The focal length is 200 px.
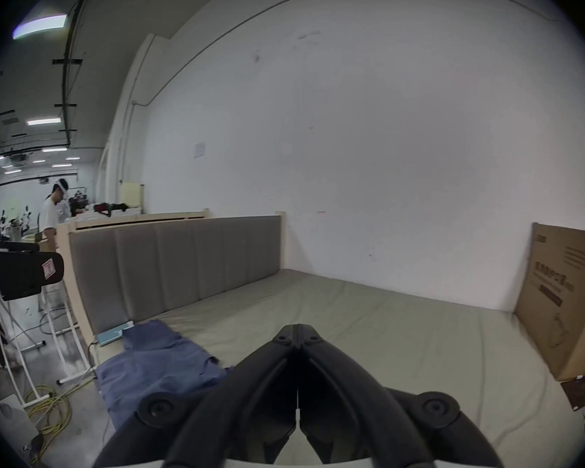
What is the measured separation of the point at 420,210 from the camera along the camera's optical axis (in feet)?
2.874

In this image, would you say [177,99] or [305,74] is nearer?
[305,74]

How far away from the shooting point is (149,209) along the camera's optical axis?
2.823 metres

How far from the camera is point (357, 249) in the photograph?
1083 mm

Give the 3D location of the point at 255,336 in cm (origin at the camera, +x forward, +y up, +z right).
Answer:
(57.9, -32.8, -12.0)

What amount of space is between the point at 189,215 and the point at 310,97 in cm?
136.2

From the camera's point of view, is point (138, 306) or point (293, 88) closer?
point (138, 306)

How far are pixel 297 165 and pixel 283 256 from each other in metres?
0.613

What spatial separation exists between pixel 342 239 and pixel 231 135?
1291mm

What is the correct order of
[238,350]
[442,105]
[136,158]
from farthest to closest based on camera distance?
[136,158]
[442,105]
[238,350]

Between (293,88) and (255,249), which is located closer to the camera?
(255,249)

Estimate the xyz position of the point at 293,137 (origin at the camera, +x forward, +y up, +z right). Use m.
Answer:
(1.233, 0.644, 0.007)

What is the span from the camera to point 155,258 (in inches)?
24.34

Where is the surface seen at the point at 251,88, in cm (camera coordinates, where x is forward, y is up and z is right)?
(140.0, 126.1, -35.8)

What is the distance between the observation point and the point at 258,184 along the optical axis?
1.426 metres

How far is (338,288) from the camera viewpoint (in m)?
1.006

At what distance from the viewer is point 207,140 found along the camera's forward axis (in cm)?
174.7

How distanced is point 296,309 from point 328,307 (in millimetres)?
136

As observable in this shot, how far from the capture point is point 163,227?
2.113ft

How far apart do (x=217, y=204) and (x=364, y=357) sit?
1651 millimetres

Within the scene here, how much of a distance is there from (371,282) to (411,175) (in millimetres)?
629

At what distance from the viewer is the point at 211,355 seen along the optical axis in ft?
1.482

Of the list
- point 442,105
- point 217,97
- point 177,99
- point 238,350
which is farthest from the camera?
point 177,99
